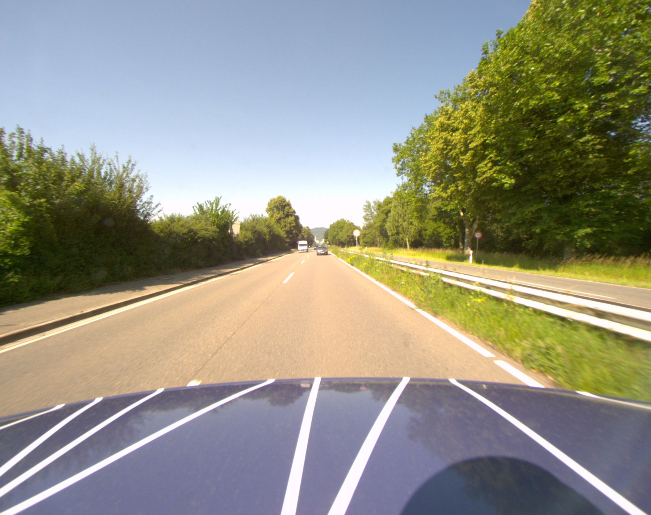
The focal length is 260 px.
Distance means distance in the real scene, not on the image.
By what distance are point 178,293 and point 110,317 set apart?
3.17 metres

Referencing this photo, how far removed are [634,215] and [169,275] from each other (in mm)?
25304

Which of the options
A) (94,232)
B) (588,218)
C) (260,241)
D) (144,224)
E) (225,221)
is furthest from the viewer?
(260,241)

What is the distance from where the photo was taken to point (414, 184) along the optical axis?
33942 millimetres

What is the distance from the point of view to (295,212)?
75.8m

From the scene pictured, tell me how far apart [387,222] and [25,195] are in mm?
52667

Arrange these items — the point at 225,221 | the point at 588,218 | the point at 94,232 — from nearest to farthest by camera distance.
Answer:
the point at 94,232 < the point at 588,218 < the point at 225,221

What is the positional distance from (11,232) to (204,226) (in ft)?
38.8

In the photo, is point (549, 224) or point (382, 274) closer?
point (382, 274)

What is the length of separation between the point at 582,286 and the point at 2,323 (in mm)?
19468

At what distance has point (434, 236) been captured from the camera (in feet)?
178

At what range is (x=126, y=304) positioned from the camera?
764cm

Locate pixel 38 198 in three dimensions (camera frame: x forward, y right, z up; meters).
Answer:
(7.64, -8.75, 1.78)

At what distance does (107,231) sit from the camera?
10.2 meters

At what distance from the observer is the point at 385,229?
56976 mm

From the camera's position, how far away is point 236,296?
886 centimetres

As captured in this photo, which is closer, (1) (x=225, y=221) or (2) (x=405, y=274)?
(2) (x=405, y=274)

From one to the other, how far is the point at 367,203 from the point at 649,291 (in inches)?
2531

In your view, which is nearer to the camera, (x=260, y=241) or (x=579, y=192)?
(x=579, y=192)

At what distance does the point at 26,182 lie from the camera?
7.23 m

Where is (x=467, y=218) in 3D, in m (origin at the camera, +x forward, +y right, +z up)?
(29.67, 15.74, 4.37)

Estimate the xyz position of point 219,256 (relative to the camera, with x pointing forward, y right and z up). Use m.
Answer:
(20.38, -8.36, 0.06)

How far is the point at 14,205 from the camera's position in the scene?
6744 mm
